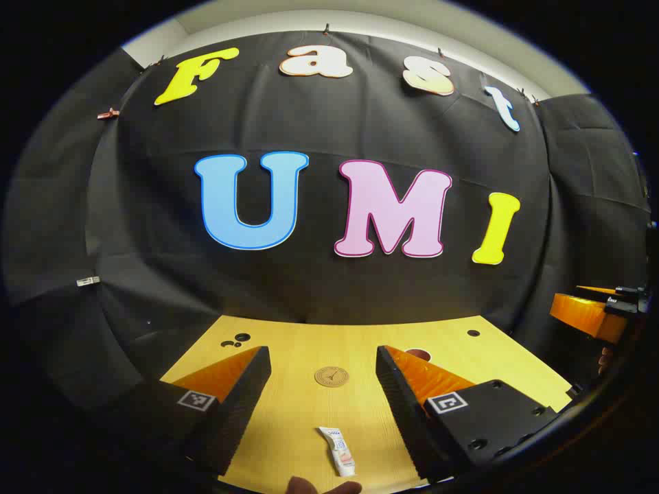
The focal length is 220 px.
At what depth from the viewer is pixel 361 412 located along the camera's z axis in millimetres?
352

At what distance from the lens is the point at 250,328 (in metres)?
0.676

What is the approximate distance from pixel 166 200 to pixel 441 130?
94.0 cm

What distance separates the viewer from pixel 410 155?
577 millimetres

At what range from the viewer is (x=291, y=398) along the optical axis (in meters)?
0.388

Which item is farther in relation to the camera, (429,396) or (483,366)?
(483,366)

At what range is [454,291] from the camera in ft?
2.326

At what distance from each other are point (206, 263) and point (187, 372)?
403 mm

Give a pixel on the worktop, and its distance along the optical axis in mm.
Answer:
[300,357], 559 mm

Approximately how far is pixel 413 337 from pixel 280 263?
21.62 inches

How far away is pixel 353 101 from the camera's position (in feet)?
1.738

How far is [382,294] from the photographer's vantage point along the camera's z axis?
70.8 centimetres

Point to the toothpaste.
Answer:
[338, 451]

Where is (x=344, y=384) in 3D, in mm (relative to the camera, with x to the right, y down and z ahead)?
(40, 394, 454)

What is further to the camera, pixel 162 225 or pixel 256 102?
pixel 162 225

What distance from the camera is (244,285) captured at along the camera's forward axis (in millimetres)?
689

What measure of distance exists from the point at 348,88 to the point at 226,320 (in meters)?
0.989

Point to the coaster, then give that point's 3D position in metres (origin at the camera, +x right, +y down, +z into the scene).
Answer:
(331, 376), at (0.007, 0.385, 0.485)

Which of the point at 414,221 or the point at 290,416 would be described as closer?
the point at 290,416

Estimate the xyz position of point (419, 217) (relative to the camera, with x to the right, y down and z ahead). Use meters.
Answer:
(0.272, -0.104, 0.623)
